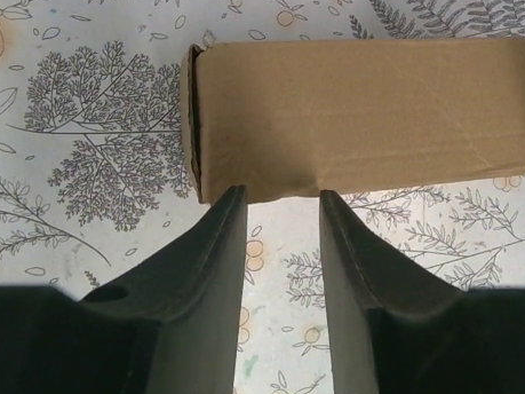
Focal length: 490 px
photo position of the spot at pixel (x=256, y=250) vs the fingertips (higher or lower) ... lower
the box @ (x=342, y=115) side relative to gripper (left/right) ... right
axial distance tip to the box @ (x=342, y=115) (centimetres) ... 3.0
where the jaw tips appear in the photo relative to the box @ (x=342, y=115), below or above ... below
